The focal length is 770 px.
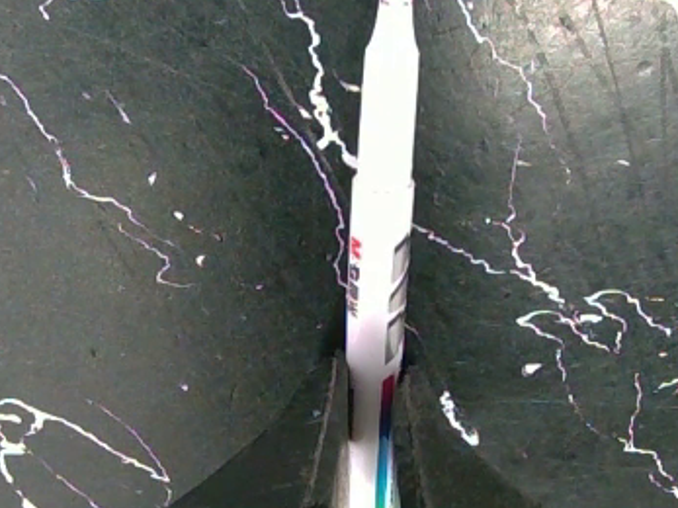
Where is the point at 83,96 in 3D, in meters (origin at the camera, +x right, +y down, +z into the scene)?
(-0.040, -0.025, 0.123)

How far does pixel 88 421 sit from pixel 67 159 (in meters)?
0.057

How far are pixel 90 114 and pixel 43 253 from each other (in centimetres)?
2.8

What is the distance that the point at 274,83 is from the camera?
0.121 meters

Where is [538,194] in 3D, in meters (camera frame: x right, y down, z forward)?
(0.034, -0.010, 0.128)

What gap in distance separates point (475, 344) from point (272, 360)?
0.039m

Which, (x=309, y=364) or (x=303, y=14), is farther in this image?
(x=309, y=364)

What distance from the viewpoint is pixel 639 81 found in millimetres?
118

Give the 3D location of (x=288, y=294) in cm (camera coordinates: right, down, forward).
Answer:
(-0.9, 0.7, 14.0)

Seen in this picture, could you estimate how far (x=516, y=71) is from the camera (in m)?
0.118

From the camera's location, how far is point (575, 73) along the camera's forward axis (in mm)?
118

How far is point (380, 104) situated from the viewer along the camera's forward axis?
0.116 m

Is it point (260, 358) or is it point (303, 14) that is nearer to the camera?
point (303, 14)

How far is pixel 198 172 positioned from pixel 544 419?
3.28 inches

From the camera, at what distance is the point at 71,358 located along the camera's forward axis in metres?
0.149

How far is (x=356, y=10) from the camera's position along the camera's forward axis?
0.376ft

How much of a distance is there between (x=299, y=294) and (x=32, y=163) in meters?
0.050

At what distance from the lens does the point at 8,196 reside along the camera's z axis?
132 mm

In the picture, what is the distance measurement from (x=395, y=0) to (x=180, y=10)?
3.2 centimetres

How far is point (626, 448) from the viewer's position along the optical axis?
6.14 inches

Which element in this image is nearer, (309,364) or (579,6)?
(579,6)
